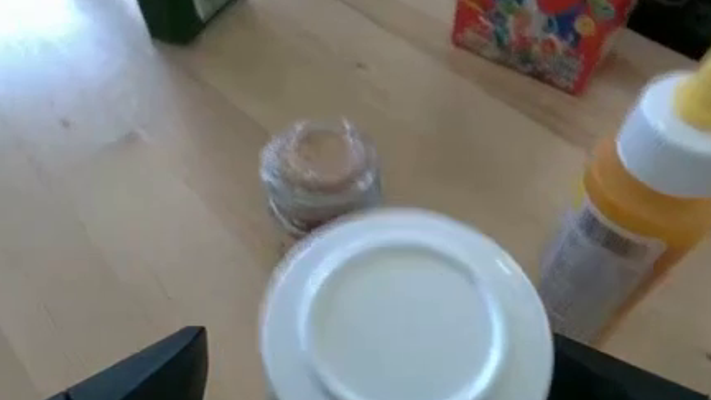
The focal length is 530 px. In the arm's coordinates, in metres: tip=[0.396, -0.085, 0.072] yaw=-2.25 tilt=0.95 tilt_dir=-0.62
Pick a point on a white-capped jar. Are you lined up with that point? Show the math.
White-capped jar: pixel (408, 339)
Spot straight below the gripper: (365, 351)
Gap right in the image ≈ 0.007 m
Gap up in the image ≈ -0.011 m (measured parallel to the ground, though from here the point appears above the landing spot)
Image right, in the arm's axes = (cos(yaw), sin(yaw)) = (cos(-2.25), sin(-2.25)) = (-0.628, -0.778)
Image up, in the arm's axes = (-sin(yaw), cos(yaw)) = (0.778, -0.628)
Move = gap right × image right + gap up × image up = 0.007 × (-0.628, -0.778) + (-0.011) × (0.778, -0.628) = (-0.013, 0.001) m
Target = tip + move = (0.396, -0.085) + (-0.013, 0.001) = (0.383, -0.084) m
Distance to move = √((-0.013)² + 0.001²) = 0.013 m
Lined up (within 0.02 m)? 0.013 < 0.02, so yes
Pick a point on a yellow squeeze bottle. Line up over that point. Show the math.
Yellow squeeze bottle: pixel (673, 190)
Spot straight below the gripper: (365, 351)
Gap right in the image ≈ 0.073 m
Gap up in the image ≈ 0.036 m
Image right, in the arm's axes = (cos(yaw), sin(yaw)) = (cos(-2.25), sin(-2.25)) = (-0.628, -0.778)
Image up, in the arm's axes = (-sin(yaw), cos(yaw)) = (0.778, -0.628)
Move = gap right × image right + gap up × image up = 0.073 × (-0.628, -0.778) + 0.036 × (0.778, -0.628) = (-0.018, -0.079) m
Target = tip + move = (0.396, -0.085) + (-0.018, -0.079) = (0.378, -0.164) m
Distance to move = √((-0.018)² + (-0.079)²) = 0.081 m
Already lined up (within 0.02 m)? 0.081 ≥ 0.02, so no
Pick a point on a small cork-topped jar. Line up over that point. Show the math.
Small cork-topped jar: pixel (315, 168)
Spot straight below the gripper: (365, 351)
Gap right in the image ≈ -0.012 m
Gap up in the image ≈ 0.071 m
Image right, in the arm's axes = (cos(yaw), sin(yaw)) = (cos(-2.25), sin(-2.25)) = (-0.628, -0.778)
Image up, in the arm's axes = (-sin(yaw), cos(yaw)) = (0.778, -0.628)
Move = gap right × image right + gap up × image up = -0.012 × (-0.628, -0.778) + 0.071 × (0.778, -0.628) = (0.063, -0.035) m
Target = tip + move = (0.396, -0.085) + (0.063, -0.035) = (0.459, -0.120) m
Distance to move = √(0.063² + (-0.035)²) = 0.072 m
Already lined up (within 0.02 m)? 0.072 ≥ 0.02, so no
